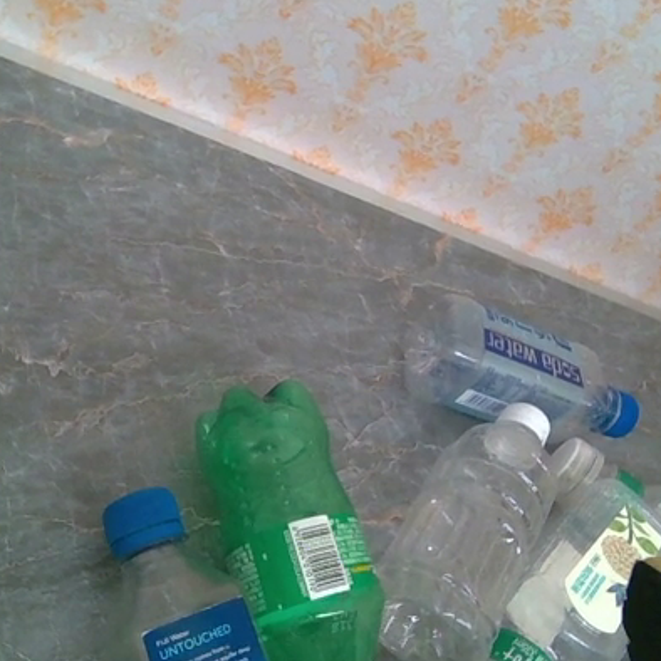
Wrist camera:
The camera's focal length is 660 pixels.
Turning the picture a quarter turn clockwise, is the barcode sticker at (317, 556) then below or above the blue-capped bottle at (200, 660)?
Below.
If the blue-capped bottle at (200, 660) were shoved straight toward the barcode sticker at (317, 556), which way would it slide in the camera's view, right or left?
Right.
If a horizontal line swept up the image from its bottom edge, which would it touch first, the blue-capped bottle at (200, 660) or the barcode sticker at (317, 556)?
The blue-capped bottle.
